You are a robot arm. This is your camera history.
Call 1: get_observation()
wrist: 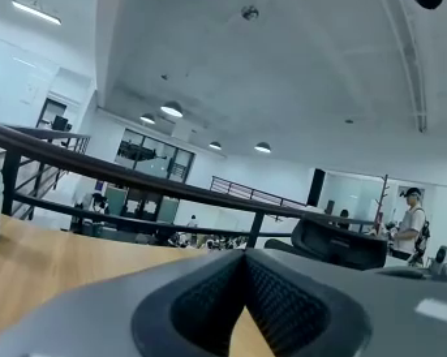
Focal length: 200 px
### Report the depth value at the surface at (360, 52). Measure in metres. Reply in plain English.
About 2.29 m.

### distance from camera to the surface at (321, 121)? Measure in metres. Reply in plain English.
It's roughly 4.87 m from the lens.

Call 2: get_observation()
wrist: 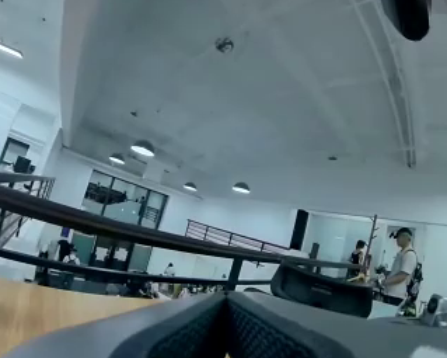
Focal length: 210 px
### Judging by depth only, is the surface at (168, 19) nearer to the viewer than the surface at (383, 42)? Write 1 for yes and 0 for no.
0

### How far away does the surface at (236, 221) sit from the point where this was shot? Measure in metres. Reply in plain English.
Its depth is about 5.71 m.

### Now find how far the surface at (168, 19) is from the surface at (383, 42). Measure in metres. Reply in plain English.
Around 2.80 m, point to point.

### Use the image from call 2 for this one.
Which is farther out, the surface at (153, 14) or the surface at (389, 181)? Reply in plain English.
the surface at (389, 181)

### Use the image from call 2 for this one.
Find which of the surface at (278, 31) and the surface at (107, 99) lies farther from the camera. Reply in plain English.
Probably the surface at (107, 99).

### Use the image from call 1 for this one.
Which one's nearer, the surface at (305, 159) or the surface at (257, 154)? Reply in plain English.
Pretty sure it's the surface at (305, 159).

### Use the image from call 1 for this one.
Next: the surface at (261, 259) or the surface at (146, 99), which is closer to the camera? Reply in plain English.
The surface at (261, 259), by the look of it.

